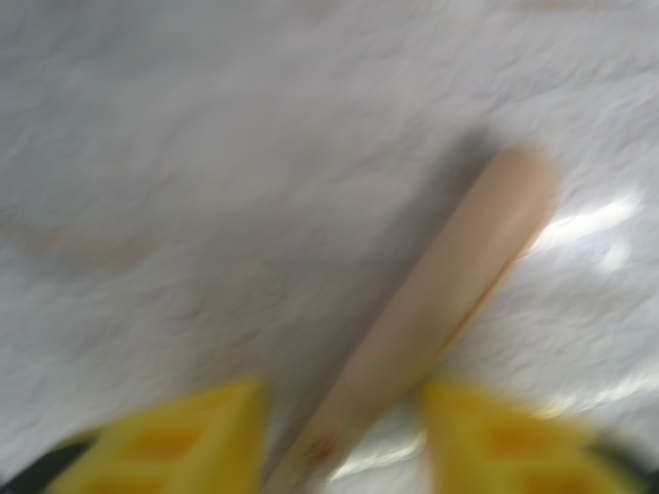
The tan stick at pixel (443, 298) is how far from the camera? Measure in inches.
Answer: 2.8 inches
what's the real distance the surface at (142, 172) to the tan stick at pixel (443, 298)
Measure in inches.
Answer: 2.4 inches
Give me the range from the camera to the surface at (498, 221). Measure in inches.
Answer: 2.6 inches
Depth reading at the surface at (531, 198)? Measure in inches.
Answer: 2.6 inches
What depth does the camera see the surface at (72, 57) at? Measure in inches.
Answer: 2.8 inches
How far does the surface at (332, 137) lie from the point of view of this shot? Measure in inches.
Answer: 2.9 inches
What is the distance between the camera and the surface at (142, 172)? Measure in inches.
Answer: 3.0 inches
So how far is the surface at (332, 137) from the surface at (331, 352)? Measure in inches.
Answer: 1.8 inches
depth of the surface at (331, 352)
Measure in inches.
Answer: 3.5 inches
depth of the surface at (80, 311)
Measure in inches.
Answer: 3.3 inches
